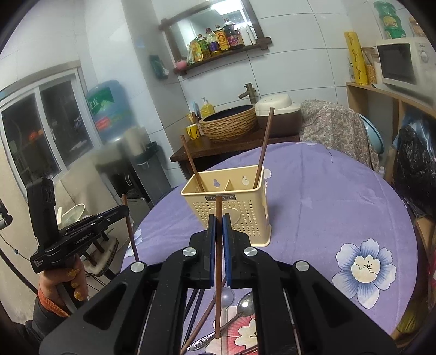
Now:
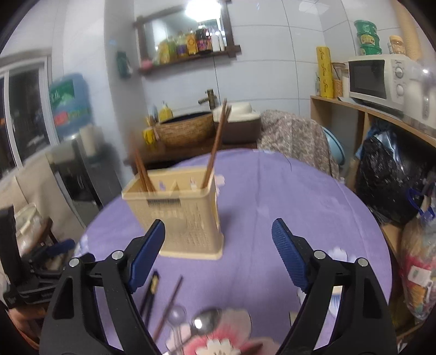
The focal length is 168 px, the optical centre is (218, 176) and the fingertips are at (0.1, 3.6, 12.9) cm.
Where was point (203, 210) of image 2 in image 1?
[255, 204]
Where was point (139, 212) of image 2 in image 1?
[197, 208]
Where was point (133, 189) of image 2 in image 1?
[189, 187]
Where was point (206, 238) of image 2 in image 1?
[257, 229]
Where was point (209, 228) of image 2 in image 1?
[260, 220]
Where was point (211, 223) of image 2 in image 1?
[261, 216]
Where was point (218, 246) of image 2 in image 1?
[267, 236]
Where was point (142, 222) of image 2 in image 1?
[200, 217]
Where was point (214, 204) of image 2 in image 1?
[264, 198]
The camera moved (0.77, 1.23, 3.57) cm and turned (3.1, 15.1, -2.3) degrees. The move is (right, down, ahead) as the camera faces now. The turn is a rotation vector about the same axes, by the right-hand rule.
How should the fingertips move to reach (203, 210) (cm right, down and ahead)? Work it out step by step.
In image 1: (255, 204)
Lens distortion: small
Corrected for the turn = (255, 204) rotated by (-3.1, -15.1, 2.3) degrees = (209, 213)
Parallax in x = 209 - 203 = 6 px, too small to triangulate
Depth ≈ 22.1 cm
Right of the camera = (x - centre x) · depth / focal length = (203 - 218) · 22.1 / 168 = -2.0 cm
Down from the camera = (y - centre y) · depth / focal length = (210 - 176) · 22.1 / 168 = 4.5 cm
Offset = (right, down, depth) - fingertips = (-2.0, 4.5, 22.1) - (0.1, 3.6, 12.9) = (-2.1, 0.9, 9.2) cm
If I closed now, would that point be between the fingertips? no
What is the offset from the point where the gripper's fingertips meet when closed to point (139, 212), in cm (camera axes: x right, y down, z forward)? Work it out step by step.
In image 1: (197, 208)
Lens distortion: small
Corrected for the turn = (197, 208) rotated by (-3.1, -15.1, 2.3) degrees = (147, 218)
Parallax in x = 147 - 139 = 8 px, too small to triangulate
Depth ≈ 24.1 cm
Right of the camera ≈ -12.4 cm
Down from the camera ≈ 5.6 cm
Offset = (right, down, depth) - fingertips = (-12.4, 5.6, 24.1) - (0.1, 3.6, 12.9) = (-12.5, 2.0, 11.2) cm
If I closed now, would that point be between the fingertips? no
